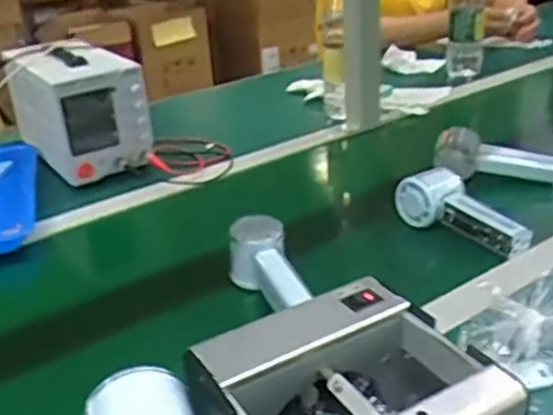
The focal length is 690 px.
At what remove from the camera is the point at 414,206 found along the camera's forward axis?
76.0cm

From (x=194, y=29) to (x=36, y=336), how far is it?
7.312 ft

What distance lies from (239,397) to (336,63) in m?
0.740

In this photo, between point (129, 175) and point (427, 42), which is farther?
point (427, 42)

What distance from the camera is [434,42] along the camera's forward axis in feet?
4.799

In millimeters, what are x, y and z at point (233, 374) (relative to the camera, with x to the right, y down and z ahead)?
(-22, 84, 349)

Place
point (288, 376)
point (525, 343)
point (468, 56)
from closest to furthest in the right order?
point (288, 376) → point (525, 343) → point (468, 56)

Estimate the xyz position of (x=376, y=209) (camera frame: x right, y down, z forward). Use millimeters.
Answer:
(162, 4, 1128)

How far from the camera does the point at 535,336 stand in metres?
0.556

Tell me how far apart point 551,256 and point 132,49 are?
200.2cm

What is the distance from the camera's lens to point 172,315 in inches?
26.64

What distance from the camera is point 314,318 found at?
385mm

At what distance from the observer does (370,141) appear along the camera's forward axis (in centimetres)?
104.3

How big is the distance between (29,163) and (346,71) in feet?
1.517

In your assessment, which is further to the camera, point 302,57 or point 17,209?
point 302,57

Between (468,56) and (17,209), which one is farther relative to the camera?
(468,56)

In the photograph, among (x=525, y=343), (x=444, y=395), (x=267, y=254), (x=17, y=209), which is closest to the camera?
(x=444, y=395)

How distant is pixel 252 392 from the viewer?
349mm

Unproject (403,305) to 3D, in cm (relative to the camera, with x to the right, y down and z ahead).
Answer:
(7.0, 5.5, 38.7)

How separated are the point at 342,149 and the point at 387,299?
27.37 inches

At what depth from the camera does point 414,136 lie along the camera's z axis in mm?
1036

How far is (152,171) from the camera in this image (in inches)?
35.84

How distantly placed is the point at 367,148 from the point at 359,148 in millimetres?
11
